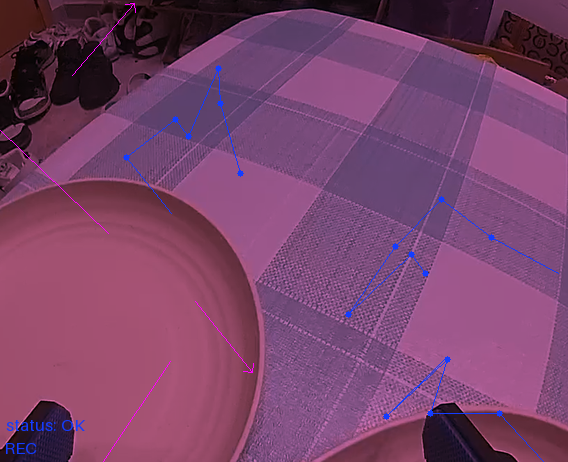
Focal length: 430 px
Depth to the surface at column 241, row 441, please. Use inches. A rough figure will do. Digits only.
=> 5
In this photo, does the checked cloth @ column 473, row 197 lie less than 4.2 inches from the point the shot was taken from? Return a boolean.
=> False
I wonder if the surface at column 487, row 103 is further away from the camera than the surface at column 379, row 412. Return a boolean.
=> True
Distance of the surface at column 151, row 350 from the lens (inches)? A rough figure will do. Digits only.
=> 7
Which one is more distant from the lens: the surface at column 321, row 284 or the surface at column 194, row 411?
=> surface at column 321, row 284
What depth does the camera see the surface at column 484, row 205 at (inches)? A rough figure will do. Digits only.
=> 10
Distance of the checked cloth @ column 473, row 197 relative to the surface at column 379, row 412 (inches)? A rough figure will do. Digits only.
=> 6
